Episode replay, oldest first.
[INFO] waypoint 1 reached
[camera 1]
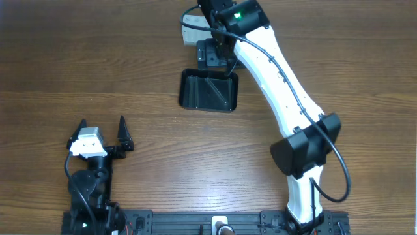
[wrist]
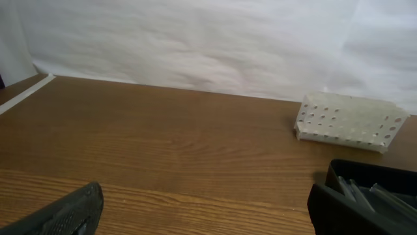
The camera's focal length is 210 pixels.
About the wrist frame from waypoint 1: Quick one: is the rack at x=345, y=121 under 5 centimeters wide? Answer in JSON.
{"value": false}
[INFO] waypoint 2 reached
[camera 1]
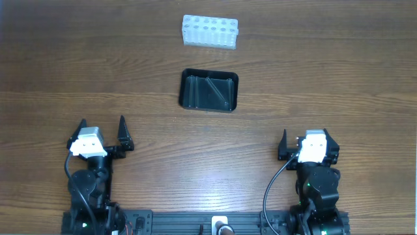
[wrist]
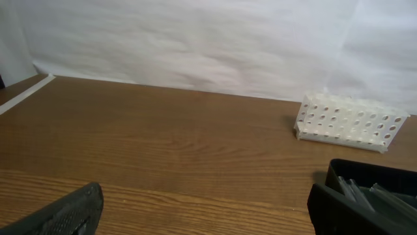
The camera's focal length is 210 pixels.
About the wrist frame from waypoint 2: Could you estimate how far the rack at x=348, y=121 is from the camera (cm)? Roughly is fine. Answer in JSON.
{"value_cm": 44}
